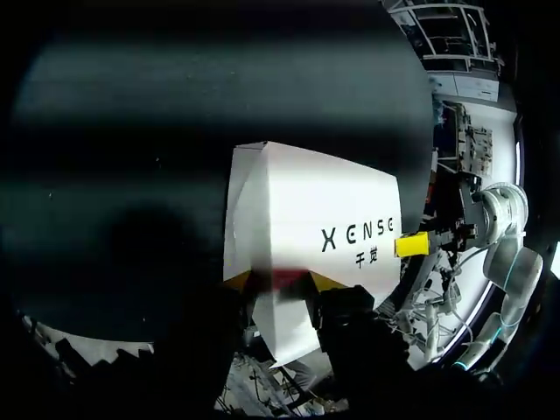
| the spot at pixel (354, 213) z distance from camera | 13.4 cm |
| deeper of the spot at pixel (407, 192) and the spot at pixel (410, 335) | the spot at pixel (410, 335) |
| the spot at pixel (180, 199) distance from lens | 11.8 cm |
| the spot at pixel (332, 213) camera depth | 11.8 cm |
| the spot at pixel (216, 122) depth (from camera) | 11.8 cm |
